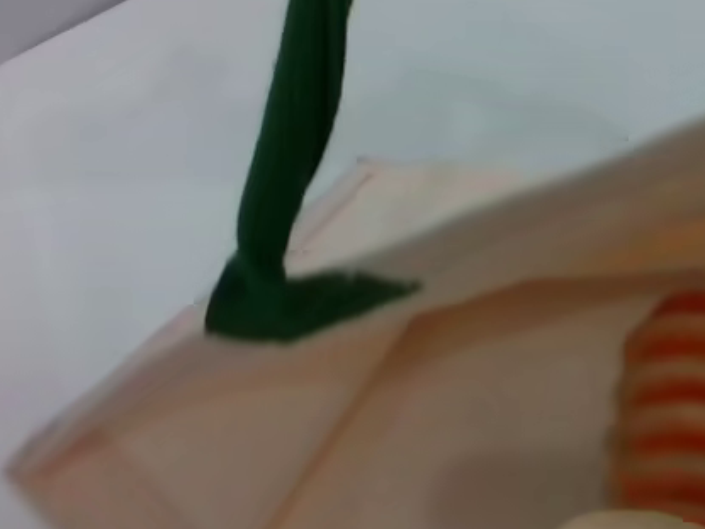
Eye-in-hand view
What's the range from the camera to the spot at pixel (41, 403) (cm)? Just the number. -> 48.8
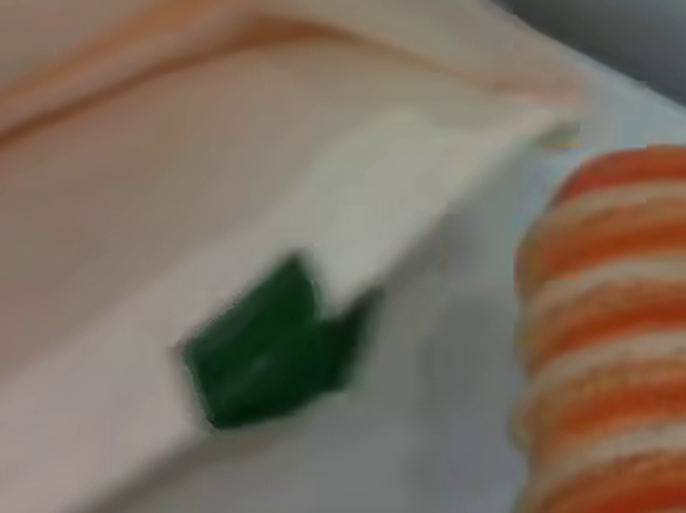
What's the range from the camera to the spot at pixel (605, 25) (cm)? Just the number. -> 47.5
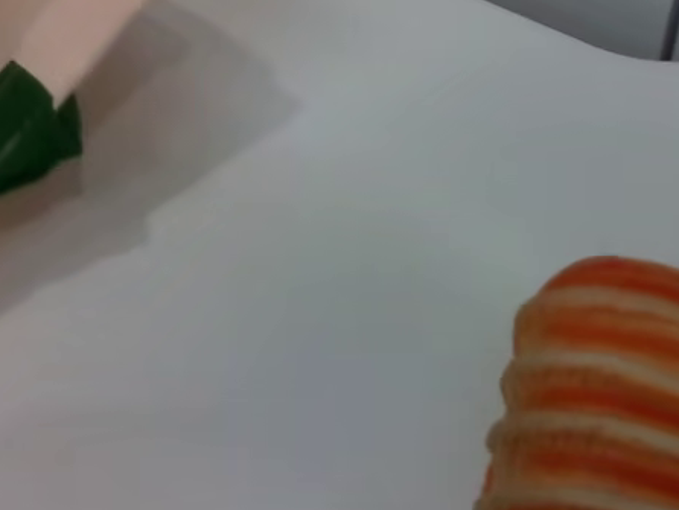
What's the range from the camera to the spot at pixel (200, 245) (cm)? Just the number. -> 30.6
